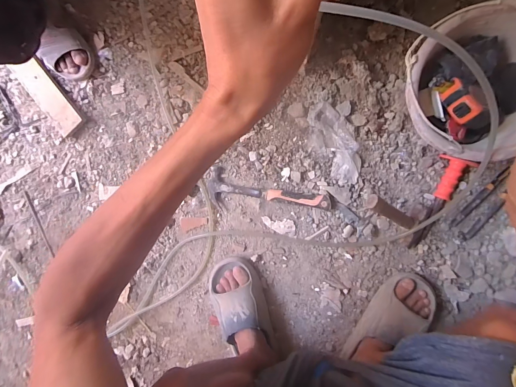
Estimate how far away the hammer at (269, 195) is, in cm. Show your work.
Edge pixels: (209, 178), (329, 210)
Actual span across the line of sight ≈ 29.2 cm
Apparent span = √((329 - 209)² + (210 - 178)²) = 124 px
Focal length ≈ 280 px
Distance from the camera = focal length × actual span / apparent span = 280 × 29.2 / 124 = 65.9 cm
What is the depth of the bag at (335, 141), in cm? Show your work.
Edge pixels: (309, 108), (357, 181)
Actual span across the line of sight ≈ 19.5 cm
Apparent span = √((357 - 309)² + (181 - 108)²) = 87 px
Distance from the camera = focal length × actual span / apparent span = 280 × 19.5 / 87 = 62.8 cm
